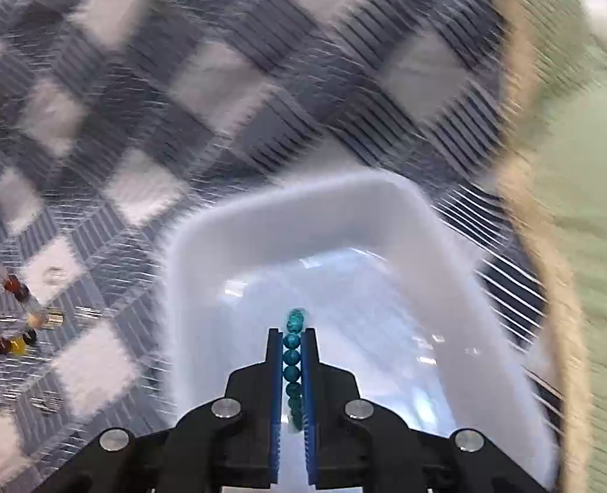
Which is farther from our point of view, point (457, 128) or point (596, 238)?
point (457, 128)

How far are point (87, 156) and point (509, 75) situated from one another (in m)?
0.473

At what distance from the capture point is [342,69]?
1.030 feet

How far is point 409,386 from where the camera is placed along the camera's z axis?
0.264 meters

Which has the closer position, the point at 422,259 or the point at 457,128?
the point at 422,259

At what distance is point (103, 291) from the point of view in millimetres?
326

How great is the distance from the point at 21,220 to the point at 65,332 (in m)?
0.220

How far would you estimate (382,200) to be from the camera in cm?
30.9

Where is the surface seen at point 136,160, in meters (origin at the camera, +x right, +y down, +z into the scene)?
(-0.189, -0.098, 0.372)

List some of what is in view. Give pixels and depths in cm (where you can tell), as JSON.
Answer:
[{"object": "teal bead bracelet", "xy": [293, 360]}, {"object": "checked cloth", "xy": [196, 50], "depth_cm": 30.1}]

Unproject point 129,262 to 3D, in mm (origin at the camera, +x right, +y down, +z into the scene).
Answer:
(-181, 17, 346)

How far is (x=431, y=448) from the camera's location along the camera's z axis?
0.073m

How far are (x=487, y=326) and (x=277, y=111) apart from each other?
10.65 inches

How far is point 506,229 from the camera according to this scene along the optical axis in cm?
31.7

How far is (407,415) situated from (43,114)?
0.483m

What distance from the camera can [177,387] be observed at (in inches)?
8.04

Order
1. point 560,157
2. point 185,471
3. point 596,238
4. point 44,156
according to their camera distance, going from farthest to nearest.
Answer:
point 44,156 → point 560,157 → point 596,238 → point 185,471

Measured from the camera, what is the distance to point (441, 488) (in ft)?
0.216
